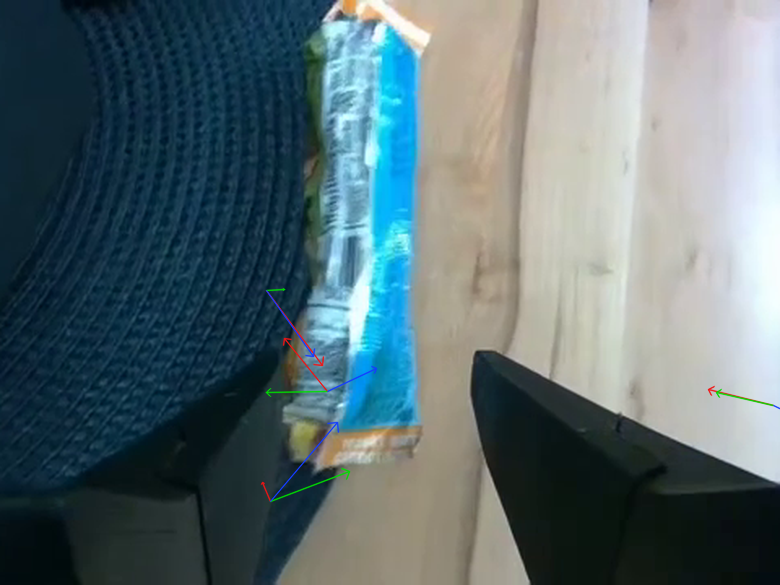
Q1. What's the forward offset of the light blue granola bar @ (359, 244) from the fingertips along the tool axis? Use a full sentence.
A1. In the pointing direction, the distance still to close between the jaws and the light blue granola bar @ (359, 244) is 0.019 m.

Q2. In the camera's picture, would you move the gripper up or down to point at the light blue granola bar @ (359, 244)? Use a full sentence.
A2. In my own camera frame, to point at the light blue granola bar @ (359, 244) I have to go up.

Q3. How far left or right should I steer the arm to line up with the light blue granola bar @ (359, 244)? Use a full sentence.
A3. The left/right gap between the gripper fingers and the light blue granola bar @ (359, 244) measures 0.006 m left.

